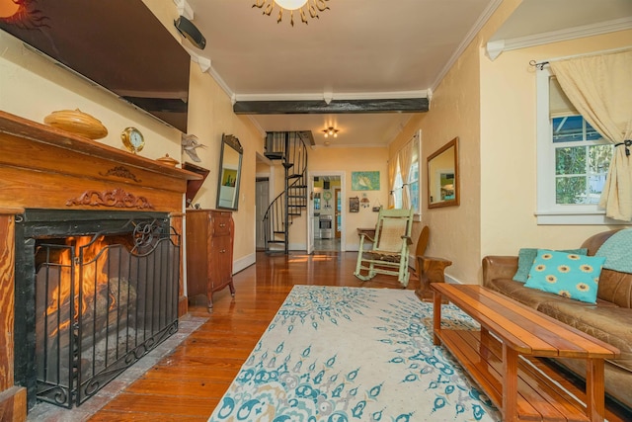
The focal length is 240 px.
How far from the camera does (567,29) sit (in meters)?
2.00

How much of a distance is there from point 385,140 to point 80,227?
18.5 feet

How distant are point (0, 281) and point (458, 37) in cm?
369

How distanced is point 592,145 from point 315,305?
2794 mm

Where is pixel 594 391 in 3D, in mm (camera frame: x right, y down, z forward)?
(1050, 680, 893)

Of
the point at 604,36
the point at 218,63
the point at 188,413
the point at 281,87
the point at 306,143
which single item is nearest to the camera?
the point at 188,413

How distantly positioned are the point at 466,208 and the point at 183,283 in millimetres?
2845

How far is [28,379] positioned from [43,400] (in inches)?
6.0

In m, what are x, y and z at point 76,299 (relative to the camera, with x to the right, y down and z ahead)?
(-1.21, 0.45, 1.20)

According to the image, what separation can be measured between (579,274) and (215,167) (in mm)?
3527

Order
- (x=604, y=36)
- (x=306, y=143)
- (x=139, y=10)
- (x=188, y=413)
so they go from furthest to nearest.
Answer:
1. (x=306, y=143)
2. (x=604, y=36)
3. (x=139, y=10)
4. (x=188, y=413)

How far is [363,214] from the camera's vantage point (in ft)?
19.8

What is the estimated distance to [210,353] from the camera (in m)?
1.51

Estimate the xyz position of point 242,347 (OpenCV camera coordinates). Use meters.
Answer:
(-0.49, 0.91, 1.58)

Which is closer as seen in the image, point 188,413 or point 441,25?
point 188,413

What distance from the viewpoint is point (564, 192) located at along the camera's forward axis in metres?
2.12

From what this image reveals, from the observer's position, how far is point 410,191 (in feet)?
14.4

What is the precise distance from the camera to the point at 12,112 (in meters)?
0.97

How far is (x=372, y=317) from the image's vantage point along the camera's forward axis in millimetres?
2006

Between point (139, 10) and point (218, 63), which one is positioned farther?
point (218, 63)

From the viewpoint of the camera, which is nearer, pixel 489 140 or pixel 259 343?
pixel 259 343

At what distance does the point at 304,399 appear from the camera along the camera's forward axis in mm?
1121

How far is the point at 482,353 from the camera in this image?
132cm
